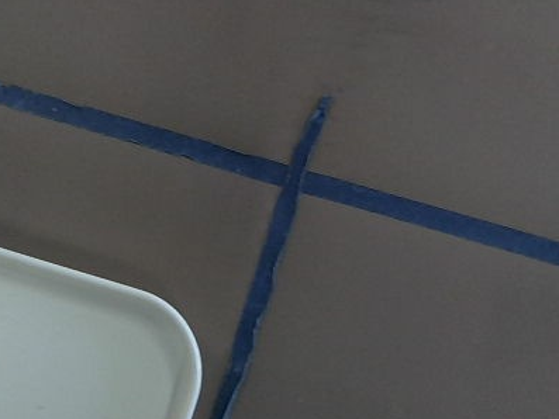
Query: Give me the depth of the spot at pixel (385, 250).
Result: roughly 11.1 in
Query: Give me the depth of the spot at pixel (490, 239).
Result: roughly 11.2 in
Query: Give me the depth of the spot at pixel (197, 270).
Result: roughly 11.0 in
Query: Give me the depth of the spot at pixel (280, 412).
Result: roughly 10.8 in
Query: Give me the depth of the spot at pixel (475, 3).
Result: roughly 11.5 in
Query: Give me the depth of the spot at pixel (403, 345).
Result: roughly 11.0 in
